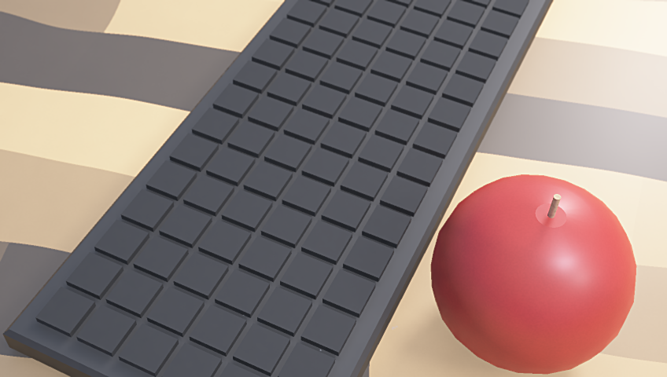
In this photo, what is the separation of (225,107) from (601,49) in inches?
8.26

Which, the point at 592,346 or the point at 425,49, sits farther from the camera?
the point at 425,49

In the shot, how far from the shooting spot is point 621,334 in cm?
35.8

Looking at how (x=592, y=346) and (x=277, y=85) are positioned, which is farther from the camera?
(x=277, y=85)

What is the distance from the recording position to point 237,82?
427 millimetres

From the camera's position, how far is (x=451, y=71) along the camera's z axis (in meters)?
0.439

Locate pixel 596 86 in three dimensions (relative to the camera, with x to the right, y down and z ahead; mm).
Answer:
(137, -53, 456)

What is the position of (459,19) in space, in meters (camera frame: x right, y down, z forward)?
(0.067, -0.090, 0.462)

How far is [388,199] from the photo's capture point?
379 mm

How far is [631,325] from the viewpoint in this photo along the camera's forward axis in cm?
36.1

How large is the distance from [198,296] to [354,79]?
14.1 cm

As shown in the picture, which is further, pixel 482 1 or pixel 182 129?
pixel 482 1

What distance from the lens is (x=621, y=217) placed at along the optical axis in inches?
15.68

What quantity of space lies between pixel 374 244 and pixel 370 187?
0.031 m

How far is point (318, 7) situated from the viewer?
465 mm

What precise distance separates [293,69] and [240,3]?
0.270 ft

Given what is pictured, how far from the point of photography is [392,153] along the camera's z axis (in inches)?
15.63
